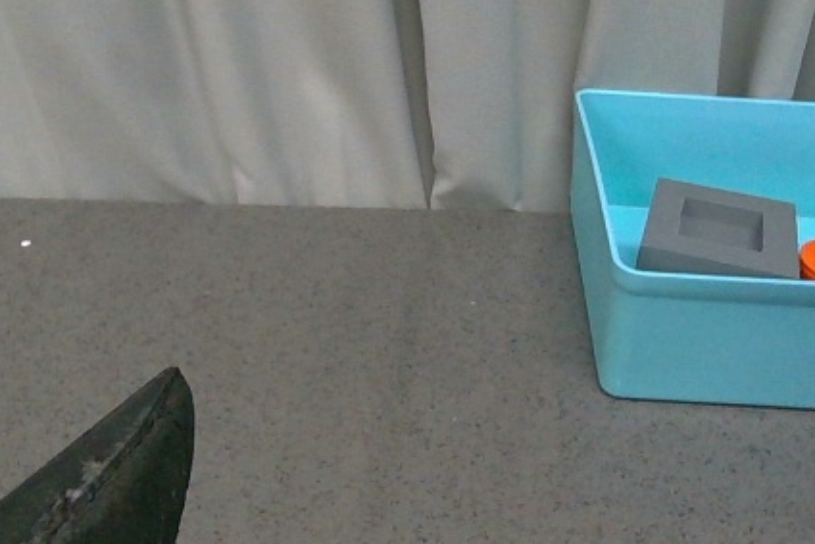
gripper lateral delta to the blue box at (677, 335) (inches): right by 5
